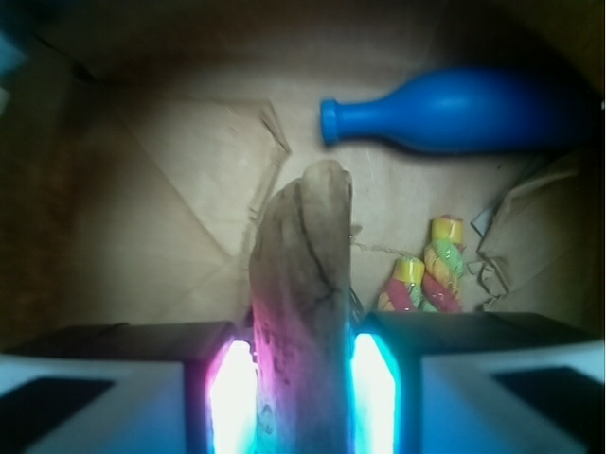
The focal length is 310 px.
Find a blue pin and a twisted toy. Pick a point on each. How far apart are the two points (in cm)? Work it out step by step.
Blue pin: at (454, 110), depth ≈ 11.9 cm
Twisted toy: at (427, 267), depth ≈ 13.8 cm
Gap across the image ≈ 6.4 cm
Depth gap = 13.8 - 11.9 = 1.9 cm
Distance = sqrt(gap across the image^2 + depth gap^2) = sqrt(6.4^2 + 1.9^2) = 6.7 cm
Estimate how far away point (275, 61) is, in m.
0.138
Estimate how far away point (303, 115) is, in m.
0.142
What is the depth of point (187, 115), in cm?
14.4
